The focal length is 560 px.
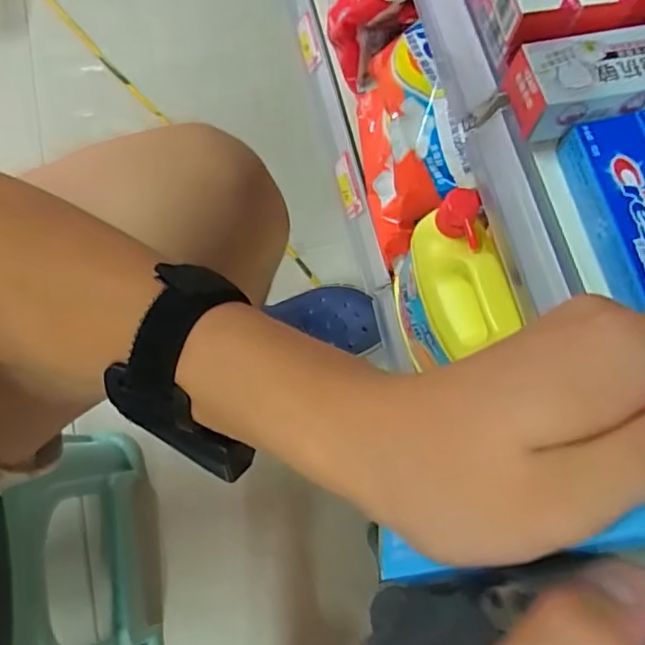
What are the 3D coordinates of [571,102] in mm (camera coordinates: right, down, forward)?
(148, -130, 334)

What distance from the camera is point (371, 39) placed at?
0.722 metres

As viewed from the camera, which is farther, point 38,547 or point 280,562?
point 280,562

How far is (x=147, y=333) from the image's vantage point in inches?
8.23

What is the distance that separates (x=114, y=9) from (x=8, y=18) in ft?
1.414

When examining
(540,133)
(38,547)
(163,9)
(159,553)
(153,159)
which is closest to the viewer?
(153,159)

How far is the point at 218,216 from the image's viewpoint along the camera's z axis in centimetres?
32.8

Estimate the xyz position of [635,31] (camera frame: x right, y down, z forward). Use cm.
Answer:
(19.4, -18.1, 35.0)

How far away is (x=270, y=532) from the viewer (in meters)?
0.826

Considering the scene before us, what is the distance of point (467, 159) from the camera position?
57.8 centimetres

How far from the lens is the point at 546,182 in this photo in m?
0.374

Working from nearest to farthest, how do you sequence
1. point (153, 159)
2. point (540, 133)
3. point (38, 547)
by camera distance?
point (153, 159) → point (540, 133) → point (38, 547)

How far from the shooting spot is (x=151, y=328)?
209 millimetres

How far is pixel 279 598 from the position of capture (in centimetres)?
78.9

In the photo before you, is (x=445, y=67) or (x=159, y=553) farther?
(x=159, y=553)

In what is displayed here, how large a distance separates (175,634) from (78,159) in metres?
0.684

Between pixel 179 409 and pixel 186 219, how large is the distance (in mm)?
144

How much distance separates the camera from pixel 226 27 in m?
1.473

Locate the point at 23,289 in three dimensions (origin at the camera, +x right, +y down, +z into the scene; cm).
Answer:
(-11.9, -1.3, 22.3)

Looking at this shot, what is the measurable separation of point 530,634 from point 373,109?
659 millimetres

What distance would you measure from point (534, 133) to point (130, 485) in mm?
682

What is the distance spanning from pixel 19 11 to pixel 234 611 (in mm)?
1112

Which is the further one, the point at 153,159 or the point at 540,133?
the point at 540,133
